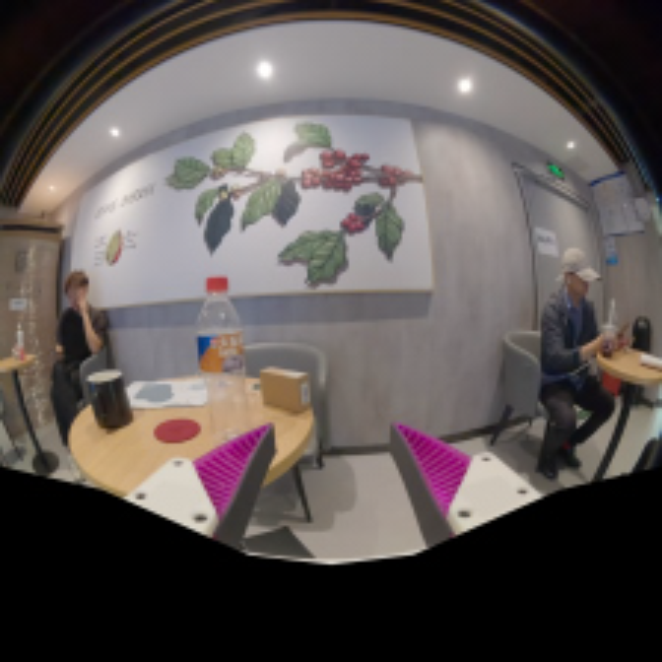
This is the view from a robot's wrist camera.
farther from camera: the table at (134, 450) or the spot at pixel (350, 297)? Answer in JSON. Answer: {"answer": "spot at pixel (350, 297)"}
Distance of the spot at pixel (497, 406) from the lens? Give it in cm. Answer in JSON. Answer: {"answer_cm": 156.9}
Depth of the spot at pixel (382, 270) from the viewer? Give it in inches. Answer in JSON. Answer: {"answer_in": 54.2}
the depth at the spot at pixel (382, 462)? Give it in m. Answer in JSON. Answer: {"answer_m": 1.453}
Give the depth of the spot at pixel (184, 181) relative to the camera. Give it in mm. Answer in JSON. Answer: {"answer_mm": 1266}
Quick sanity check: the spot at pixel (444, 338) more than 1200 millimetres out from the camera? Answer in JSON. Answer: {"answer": true}
